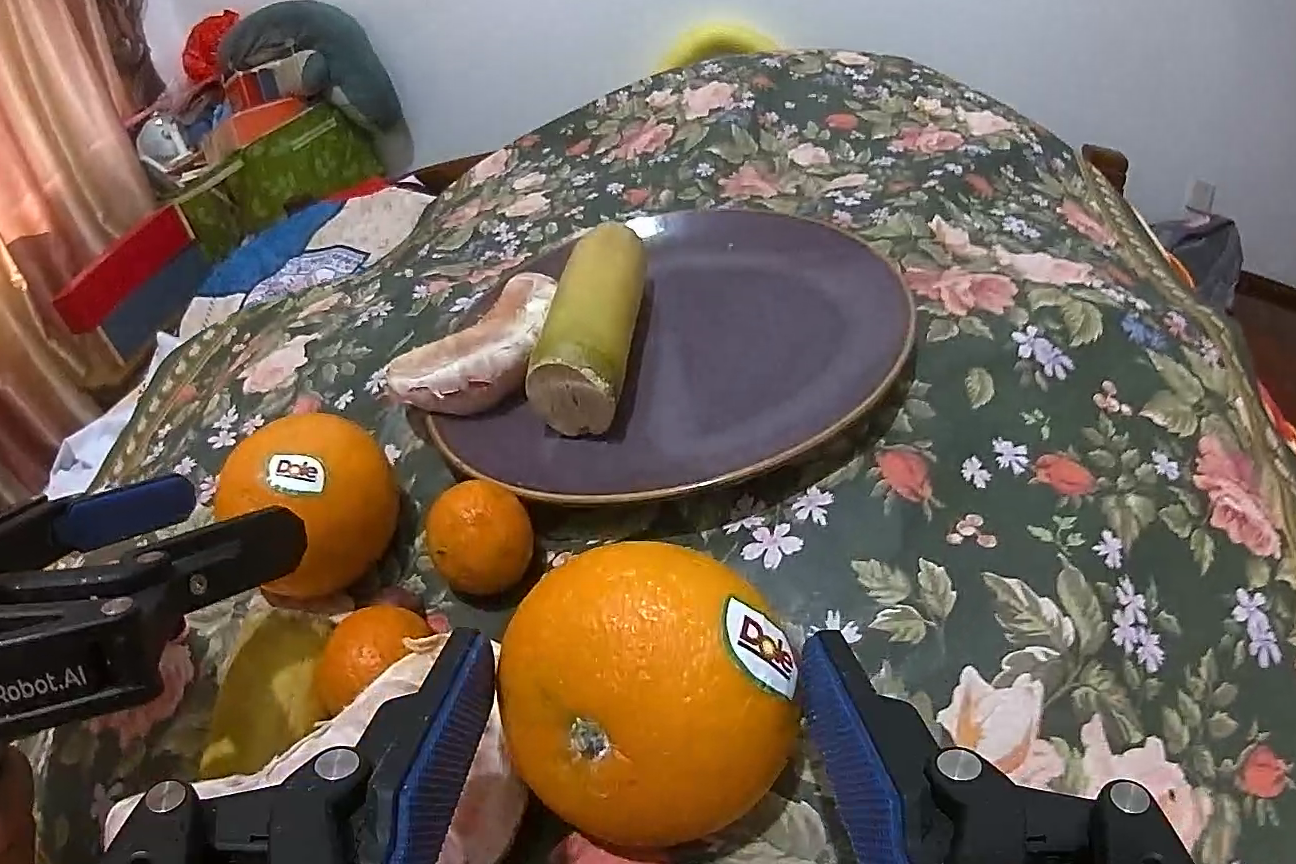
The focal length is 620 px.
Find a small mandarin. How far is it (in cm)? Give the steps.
Position in the image: (479, 536)
Edge pixels: (451, 487), (509, 591)
Size in the image = sqrt((509 - 451)^2 + (591 - 487)^2) = 119 px
Actual size: about 3.4 cm
Distance from the camera = focal length * actual size / size in the image = 620 * 3.4 / 119 = 17.7 cm
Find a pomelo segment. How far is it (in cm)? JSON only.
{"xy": [486, 814], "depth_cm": 11.2}
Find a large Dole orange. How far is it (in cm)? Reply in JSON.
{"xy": [317, 501], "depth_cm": 16.8}
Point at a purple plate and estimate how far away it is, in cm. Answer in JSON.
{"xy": [762, 351], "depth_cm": 22.4}
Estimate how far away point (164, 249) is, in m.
0.799
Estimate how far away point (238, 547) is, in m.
0.129
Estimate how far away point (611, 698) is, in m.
0.099
